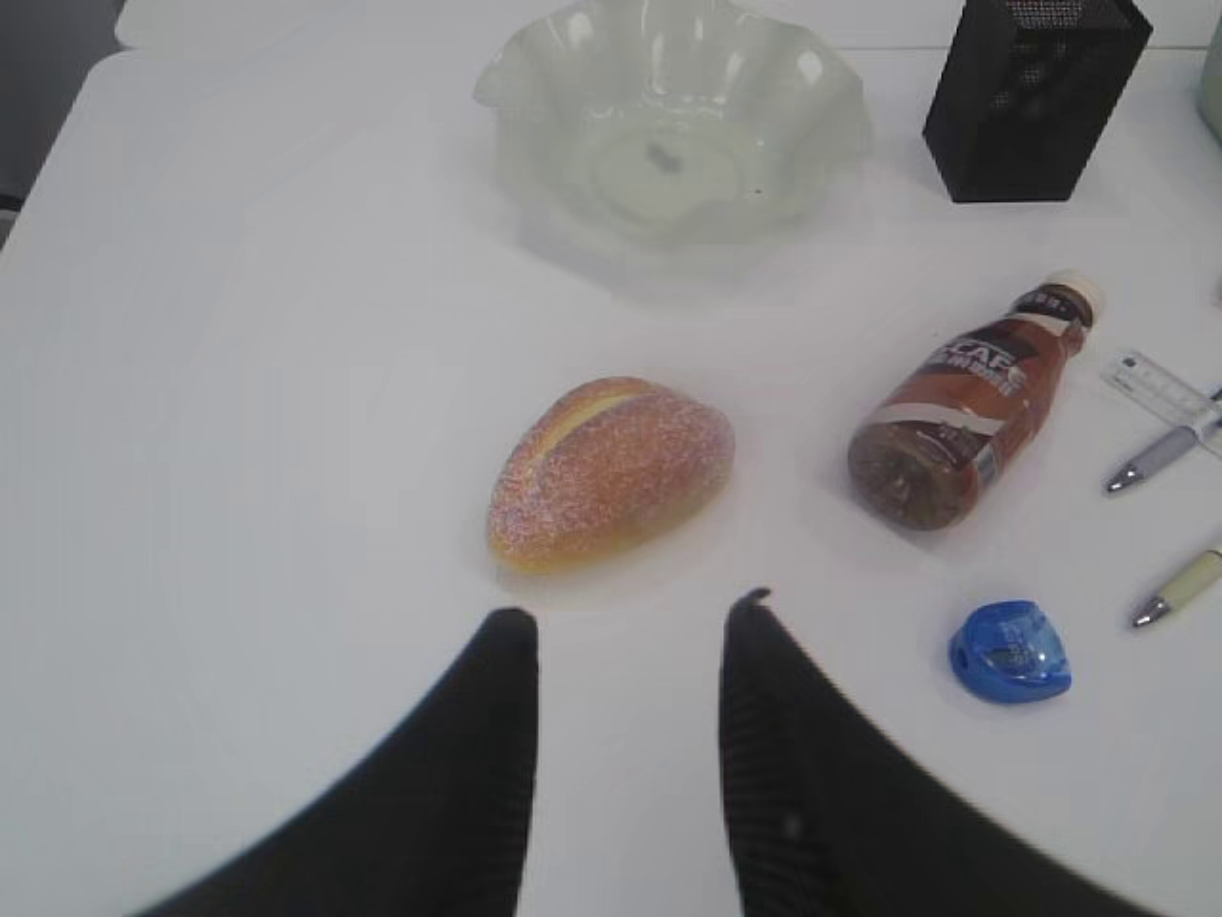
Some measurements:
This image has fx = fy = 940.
* **the whole bread at (x=608, y=472) end-to-end length:** 106 mm.
* **viewer distance to the blue sharpener at (x=1011, y=648):** 364 mm.
* **camera proximity the whole bread at (x=608, y=472) vs the plate at (x=673, y=115):** The whole bread.
* **the coffee at (x=974, y=405) grasp width:** 54 mm.
* **the whole bread at (x=608, y=472) aperture needed:** 68 mm.
